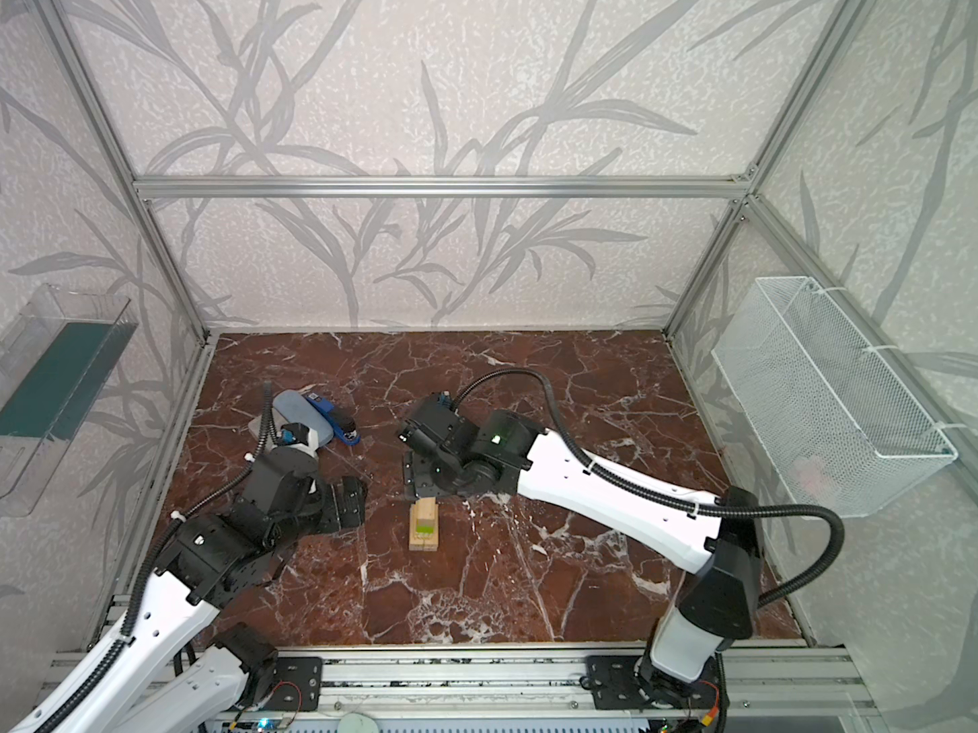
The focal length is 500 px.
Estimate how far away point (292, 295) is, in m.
1.203
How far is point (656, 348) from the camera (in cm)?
122.0
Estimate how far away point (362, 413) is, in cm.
108.8
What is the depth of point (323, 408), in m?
1.042
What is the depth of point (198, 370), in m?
1.192
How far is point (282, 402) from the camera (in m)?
1.070
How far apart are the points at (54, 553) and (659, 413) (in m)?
1.166
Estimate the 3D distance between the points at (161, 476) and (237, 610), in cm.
34.7
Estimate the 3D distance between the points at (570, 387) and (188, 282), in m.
0.919
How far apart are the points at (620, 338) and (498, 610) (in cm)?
74.0
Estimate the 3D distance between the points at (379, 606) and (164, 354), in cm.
73.4
